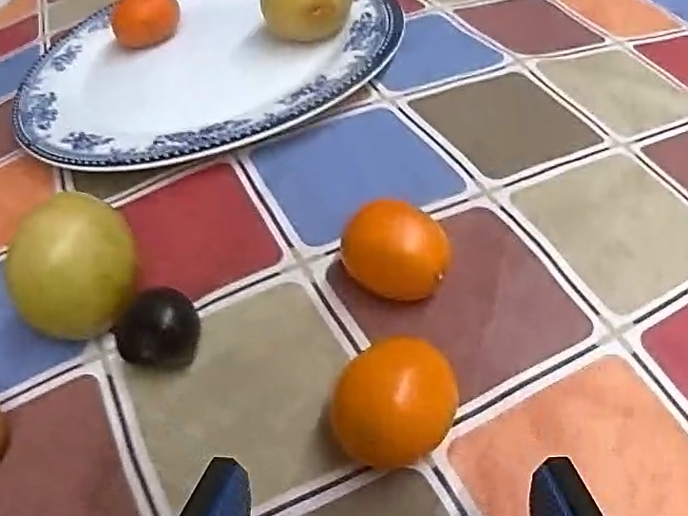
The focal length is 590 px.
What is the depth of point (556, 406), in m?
0.168
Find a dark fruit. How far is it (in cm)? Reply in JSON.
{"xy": [156, 332], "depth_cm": 16.3}
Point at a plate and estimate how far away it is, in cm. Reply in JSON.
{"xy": [98, 105], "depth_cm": 26.1}
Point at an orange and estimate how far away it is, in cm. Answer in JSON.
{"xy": [393, 401], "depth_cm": 14.2}
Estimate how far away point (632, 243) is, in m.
0.206
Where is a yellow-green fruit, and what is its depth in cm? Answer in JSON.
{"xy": [72, 263], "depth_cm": 16.0}
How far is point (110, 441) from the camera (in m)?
0.162
